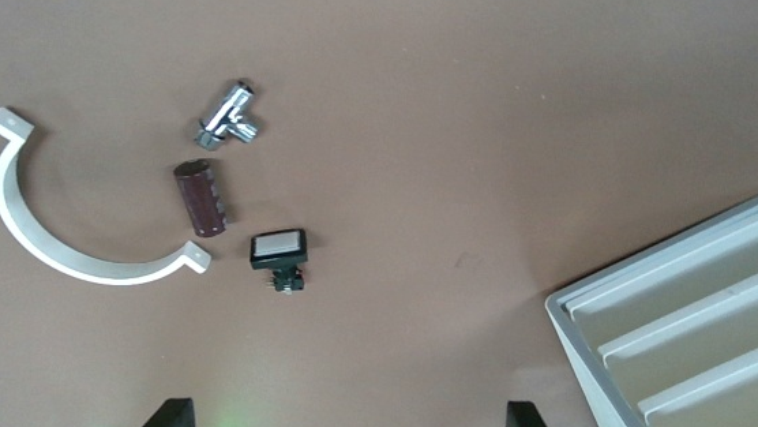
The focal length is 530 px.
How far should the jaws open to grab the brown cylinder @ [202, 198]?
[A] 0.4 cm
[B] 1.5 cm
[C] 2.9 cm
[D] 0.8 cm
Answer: C
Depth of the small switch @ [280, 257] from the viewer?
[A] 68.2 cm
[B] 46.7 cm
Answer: B
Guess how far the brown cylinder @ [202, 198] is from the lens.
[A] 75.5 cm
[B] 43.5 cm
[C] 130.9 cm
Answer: B
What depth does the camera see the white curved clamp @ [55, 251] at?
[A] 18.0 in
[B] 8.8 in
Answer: A
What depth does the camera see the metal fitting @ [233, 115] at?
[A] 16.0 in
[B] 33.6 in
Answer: A
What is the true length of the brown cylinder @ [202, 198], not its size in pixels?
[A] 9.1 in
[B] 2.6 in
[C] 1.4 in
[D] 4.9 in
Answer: B
